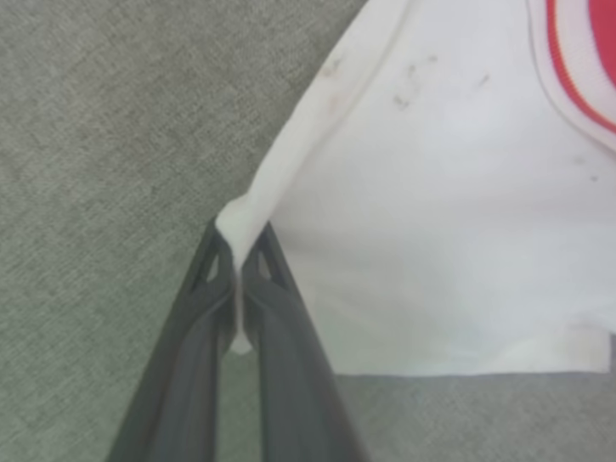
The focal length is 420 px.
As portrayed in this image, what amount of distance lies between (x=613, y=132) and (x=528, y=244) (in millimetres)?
38

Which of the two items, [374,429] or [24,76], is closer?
[24,76]

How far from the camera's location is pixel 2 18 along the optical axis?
96 mm

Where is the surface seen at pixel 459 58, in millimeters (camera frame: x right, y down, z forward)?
(38, -44, 106)

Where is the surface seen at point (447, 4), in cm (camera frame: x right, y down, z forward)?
(3.6, -5.8, 10.6)

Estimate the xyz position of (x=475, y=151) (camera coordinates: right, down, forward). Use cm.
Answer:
(4.2, -2.0, 10.9)

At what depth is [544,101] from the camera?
0.368 feet

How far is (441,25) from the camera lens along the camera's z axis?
10.5 centimetres

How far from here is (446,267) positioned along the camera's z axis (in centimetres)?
10.9

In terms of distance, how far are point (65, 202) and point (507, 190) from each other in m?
0.114

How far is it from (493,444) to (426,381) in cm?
2.8

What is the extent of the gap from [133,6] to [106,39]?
0.038 feet

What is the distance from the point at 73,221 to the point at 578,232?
0.424 ft

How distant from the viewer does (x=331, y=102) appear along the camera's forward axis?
0.329 ft

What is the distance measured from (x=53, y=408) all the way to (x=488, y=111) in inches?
5.38

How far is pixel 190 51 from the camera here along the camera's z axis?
0.338 ft

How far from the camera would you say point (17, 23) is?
9.7 centimetres

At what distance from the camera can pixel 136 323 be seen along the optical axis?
4.18 inches

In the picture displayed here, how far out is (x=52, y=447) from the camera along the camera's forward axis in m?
0.106

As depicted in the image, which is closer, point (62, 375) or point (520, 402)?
point (62, 375)
